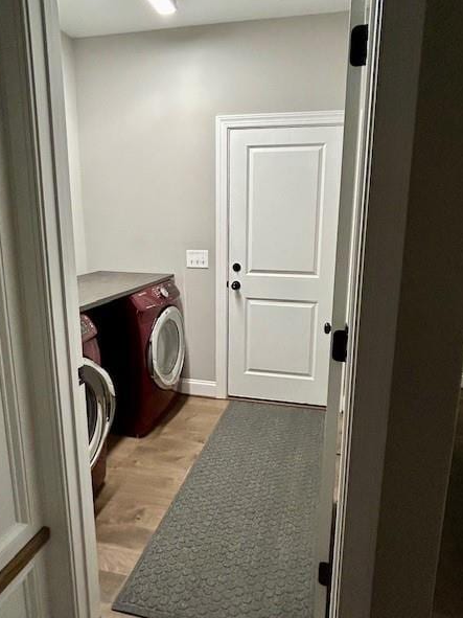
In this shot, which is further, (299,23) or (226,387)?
(226,387)

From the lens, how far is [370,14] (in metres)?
0.78

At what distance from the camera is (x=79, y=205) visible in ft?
9.71

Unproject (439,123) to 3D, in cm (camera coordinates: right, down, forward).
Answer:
(29, -26, 51)

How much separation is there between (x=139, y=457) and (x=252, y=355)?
3.64 ft

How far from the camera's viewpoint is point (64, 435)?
1113 mm

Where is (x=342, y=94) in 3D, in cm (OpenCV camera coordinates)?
(73, -141, 239)

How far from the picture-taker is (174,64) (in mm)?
2579

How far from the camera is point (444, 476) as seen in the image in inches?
23.8

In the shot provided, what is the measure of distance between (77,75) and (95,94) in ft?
0.64

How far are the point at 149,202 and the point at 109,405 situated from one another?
1.66m

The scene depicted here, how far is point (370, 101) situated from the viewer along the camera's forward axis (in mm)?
674

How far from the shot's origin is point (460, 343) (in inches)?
22.1

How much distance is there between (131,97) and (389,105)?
2.68 meters

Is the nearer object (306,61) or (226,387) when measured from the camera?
(306,61)

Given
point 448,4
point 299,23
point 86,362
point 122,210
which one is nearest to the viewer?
point 448,4

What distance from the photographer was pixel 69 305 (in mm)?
1095

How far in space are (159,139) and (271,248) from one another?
1.16m

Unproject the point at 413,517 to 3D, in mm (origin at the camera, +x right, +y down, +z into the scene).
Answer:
(307, 351, 631)

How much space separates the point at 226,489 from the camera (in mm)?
1986

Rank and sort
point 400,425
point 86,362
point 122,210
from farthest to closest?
point 122,210 → point 86,362 → point 400,425

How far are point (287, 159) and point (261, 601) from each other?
243 cm
